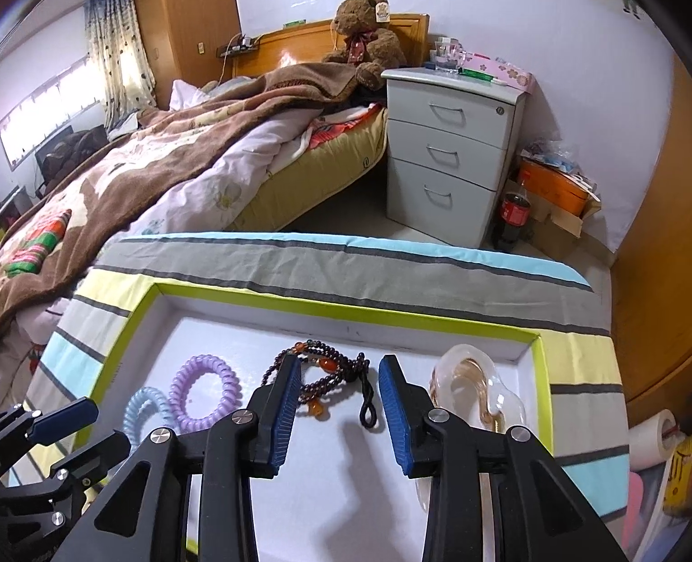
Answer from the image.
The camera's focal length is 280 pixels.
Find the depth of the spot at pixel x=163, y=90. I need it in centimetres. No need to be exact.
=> It's 148 centimetres away.
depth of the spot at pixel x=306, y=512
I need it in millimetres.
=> The spot at pixel x=306, y=512 sits about 107 millimetres away.
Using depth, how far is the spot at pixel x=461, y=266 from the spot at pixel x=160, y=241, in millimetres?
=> 318 millimetres
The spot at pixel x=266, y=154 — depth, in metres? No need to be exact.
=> Estimated at 0.58 metres.
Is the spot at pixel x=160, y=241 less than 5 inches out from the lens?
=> no
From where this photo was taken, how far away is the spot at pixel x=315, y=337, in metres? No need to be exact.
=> The camera is 0.18 metres from the spot at pixel x=315, y=337.
